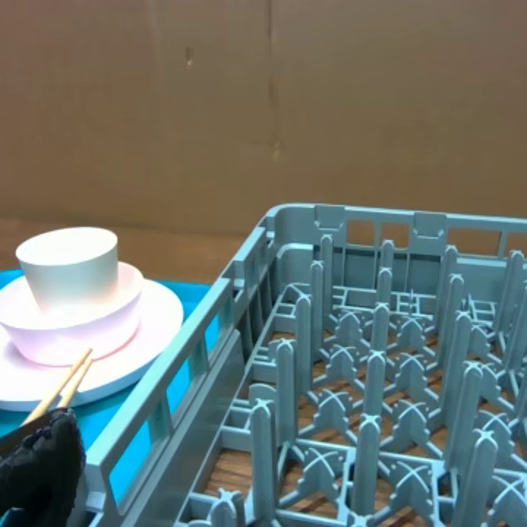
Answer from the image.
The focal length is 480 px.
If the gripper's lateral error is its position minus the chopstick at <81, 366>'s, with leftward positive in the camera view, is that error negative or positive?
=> negative
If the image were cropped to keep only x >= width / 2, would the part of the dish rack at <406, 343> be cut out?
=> no
